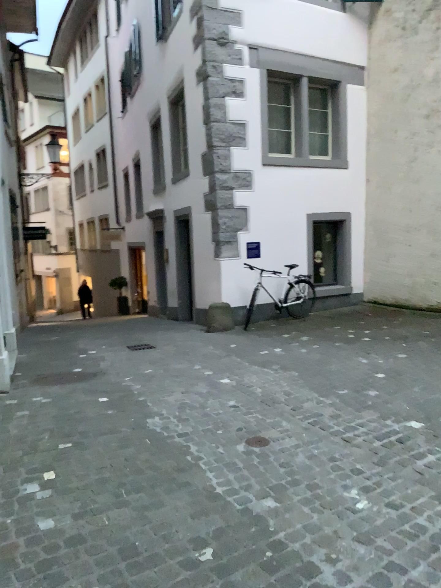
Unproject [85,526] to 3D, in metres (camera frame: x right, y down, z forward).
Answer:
(-0.65, 1.16, 2.38)

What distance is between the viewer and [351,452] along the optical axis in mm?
3152

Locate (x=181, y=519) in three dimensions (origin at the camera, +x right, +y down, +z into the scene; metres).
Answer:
(-0.19, 1.14, 2.42)

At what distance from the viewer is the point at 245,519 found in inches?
94.9

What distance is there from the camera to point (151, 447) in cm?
332

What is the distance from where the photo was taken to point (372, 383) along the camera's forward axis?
4.55 m

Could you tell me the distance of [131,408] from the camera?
13.7ft

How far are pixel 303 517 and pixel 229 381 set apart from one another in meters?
2.56

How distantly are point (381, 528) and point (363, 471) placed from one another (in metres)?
0.58

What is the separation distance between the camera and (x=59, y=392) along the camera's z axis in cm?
475

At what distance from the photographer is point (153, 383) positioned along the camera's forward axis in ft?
16.4

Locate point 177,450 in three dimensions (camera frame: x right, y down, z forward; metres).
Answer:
(-0.29, 1.09, 3.27)

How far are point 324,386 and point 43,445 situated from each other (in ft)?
8.26

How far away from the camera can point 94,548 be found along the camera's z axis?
7.21 ft

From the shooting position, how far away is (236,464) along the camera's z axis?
304 centimetres
